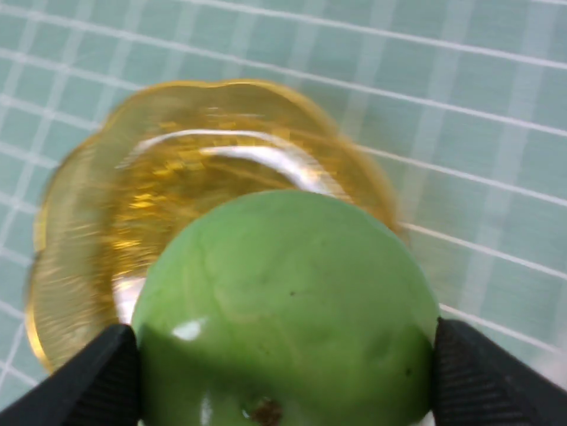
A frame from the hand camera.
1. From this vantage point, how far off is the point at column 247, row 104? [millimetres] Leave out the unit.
326
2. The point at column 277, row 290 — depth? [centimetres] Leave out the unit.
10.3
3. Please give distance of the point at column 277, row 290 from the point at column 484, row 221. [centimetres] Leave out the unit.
23.9
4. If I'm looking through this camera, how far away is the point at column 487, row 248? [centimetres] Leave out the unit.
31.0
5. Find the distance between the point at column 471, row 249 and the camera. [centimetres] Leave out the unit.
31.2
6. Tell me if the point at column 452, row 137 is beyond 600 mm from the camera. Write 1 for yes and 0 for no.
0
